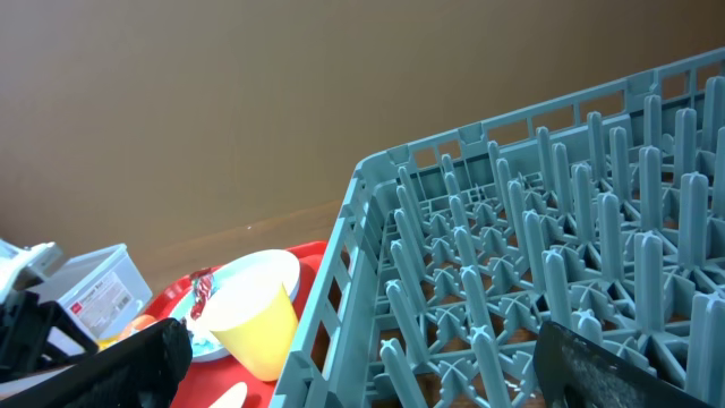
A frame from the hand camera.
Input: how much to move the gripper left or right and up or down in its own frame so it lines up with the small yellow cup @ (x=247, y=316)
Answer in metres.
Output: 0.092 m to the left and 0.137 m down
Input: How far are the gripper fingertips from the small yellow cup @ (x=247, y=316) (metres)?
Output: 0.230 m
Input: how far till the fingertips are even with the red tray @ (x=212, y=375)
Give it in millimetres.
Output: 187 mm
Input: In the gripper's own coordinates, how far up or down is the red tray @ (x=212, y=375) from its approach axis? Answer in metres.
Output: 0.237 m down
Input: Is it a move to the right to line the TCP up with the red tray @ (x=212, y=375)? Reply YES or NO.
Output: NO
